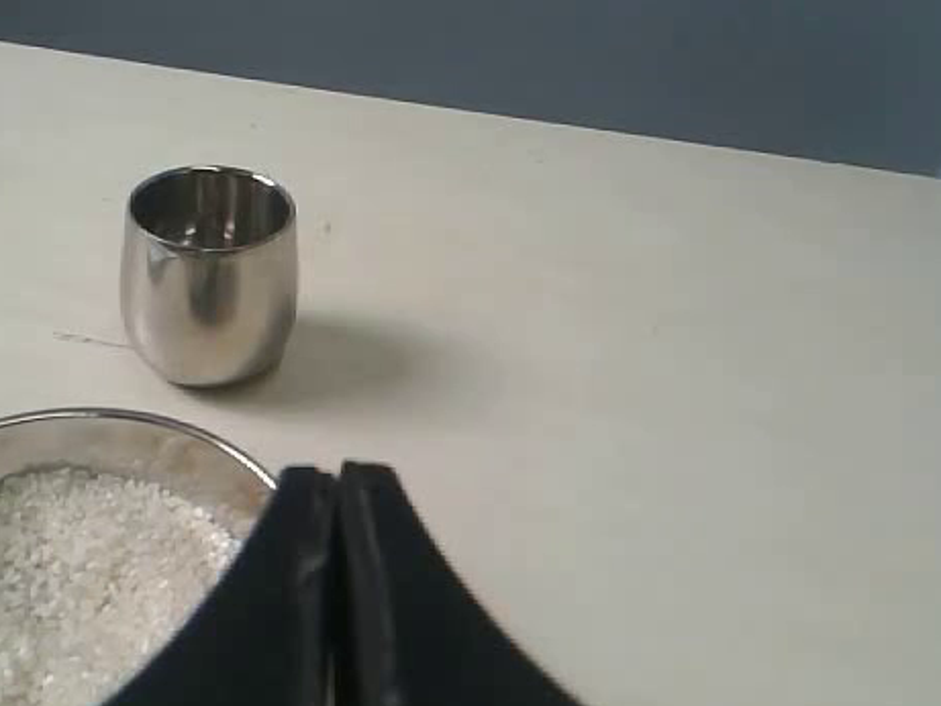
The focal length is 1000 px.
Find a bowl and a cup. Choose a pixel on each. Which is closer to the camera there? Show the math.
Bowl: at (164, 451), depth ≈ 31.4 cm
Cup: at (209, 260), depth ≈ 37.5 cm
Comparison: 31.4 < 37.5
Closer to the camera: bowl
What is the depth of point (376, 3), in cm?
84.2
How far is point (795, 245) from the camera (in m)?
0.571
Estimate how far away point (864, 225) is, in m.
0.599
